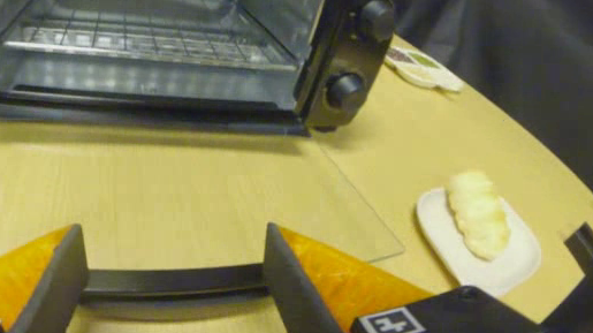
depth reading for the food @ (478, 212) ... 0.32 meters.
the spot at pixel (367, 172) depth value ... 0.35 meters.
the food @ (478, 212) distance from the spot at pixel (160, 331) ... 0.28 meters.
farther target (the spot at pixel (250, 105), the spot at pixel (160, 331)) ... The spot at pixel (250, 105).
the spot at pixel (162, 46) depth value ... 0.34 meters.
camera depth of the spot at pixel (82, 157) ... 0.23 meters.
